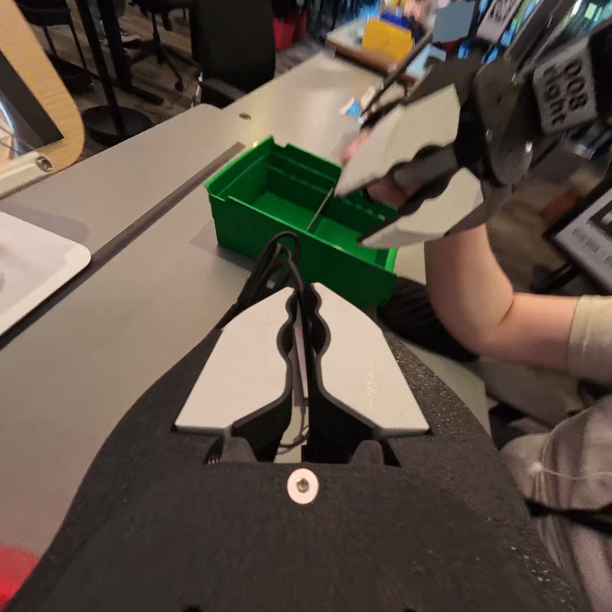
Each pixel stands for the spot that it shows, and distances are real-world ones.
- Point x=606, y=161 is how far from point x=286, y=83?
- 527.2 centimetres
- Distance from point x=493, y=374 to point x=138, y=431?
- 66.2 centimetres
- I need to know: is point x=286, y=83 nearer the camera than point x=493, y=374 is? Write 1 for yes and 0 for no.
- 0
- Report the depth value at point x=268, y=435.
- 7.2 centimetres
